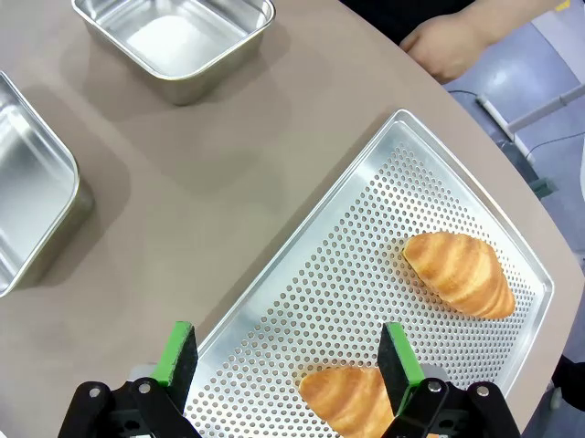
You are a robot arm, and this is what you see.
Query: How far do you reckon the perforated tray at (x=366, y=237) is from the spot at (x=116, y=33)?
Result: approx. 32.4 cm
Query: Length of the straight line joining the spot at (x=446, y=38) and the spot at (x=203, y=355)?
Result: approx. 44.7 cm
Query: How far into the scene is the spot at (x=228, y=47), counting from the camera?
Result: approx. 28.7 cm
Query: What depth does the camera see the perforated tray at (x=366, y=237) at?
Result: approx. 28.7 cm
